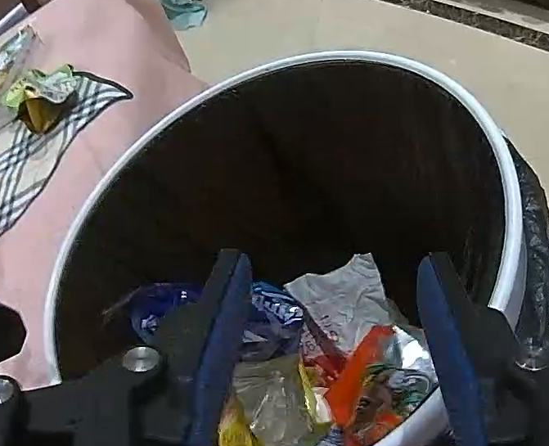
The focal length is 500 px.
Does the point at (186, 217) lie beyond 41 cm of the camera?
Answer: No
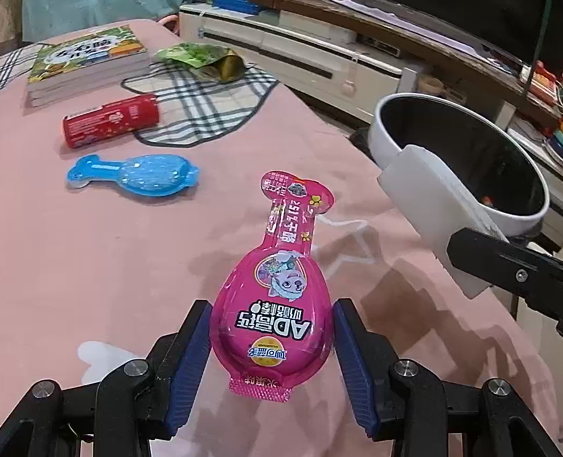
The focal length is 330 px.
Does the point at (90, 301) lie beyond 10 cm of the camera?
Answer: Yes
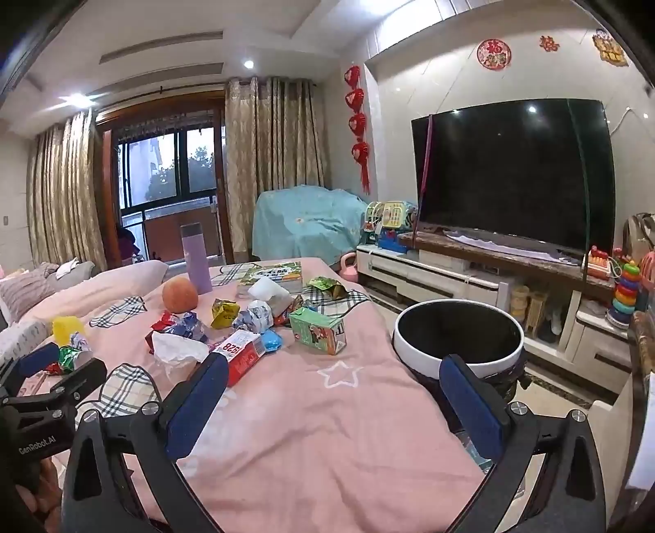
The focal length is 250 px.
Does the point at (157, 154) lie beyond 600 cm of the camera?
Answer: No
